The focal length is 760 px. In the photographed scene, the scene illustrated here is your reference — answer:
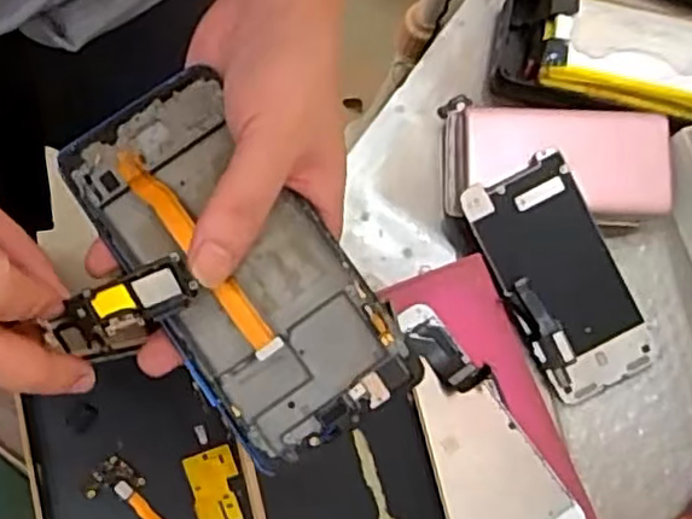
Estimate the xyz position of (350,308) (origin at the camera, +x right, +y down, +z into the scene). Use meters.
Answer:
(0.001, 0.020, 0.299)

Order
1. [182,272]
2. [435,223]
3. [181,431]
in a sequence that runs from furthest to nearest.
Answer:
[435,223]
[181,431]
[182,272]

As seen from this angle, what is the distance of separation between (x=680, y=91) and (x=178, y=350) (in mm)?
369

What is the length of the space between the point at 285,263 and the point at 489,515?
206mm

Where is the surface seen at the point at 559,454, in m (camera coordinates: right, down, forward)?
(0.119, 0.113, 0.442)

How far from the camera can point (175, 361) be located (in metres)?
0.289

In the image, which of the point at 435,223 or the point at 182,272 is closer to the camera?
the point at 182,272

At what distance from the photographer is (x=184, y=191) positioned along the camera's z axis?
299 millimetres

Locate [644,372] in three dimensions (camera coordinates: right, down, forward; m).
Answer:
(0.173, 0.069, 0.469)

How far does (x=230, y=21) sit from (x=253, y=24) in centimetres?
1.4

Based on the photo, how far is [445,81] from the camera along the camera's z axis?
1.679 ft

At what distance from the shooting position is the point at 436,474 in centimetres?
40.7

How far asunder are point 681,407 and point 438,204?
18.7cm

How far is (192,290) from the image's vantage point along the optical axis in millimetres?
273

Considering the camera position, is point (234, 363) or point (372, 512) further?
point (372, 512)

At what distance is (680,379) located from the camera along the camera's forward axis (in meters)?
0.476

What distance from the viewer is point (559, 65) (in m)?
0.492

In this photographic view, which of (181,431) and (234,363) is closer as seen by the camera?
(234,363)

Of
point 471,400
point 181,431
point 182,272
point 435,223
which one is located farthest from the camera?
point 435,223

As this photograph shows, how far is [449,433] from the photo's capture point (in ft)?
1.380

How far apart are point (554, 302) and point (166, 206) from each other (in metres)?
0.260

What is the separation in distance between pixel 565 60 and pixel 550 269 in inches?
4.99

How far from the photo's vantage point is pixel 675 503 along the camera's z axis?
456 millimetres
